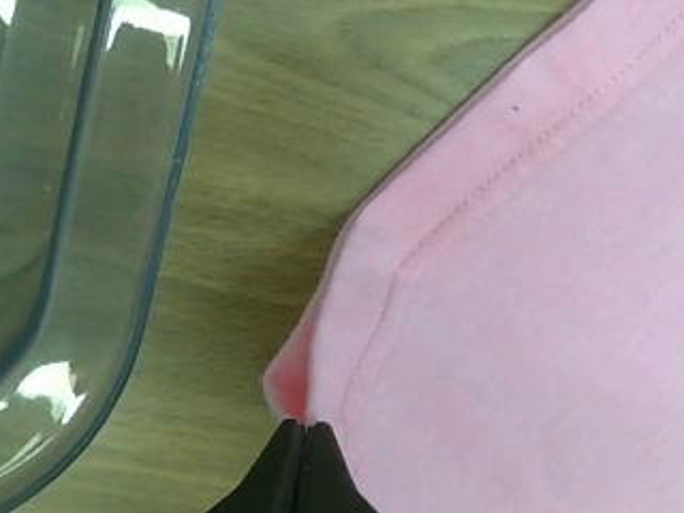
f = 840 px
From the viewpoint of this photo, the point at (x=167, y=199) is 19.8 centimetres away.
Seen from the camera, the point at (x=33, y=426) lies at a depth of 20.3 centimetres.
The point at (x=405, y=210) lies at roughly 20.4 centimetres from the camera.
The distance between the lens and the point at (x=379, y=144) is 20.2 centimetres.
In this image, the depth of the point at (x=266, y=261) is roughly 20.3 centimetres.
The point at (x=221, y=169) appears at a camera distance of 19.8 centimetres.
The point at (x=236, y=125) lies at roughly 19.7 centimetres from the camera.
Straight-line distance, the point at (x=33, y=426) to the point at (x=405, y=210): 10.6 centimetres.
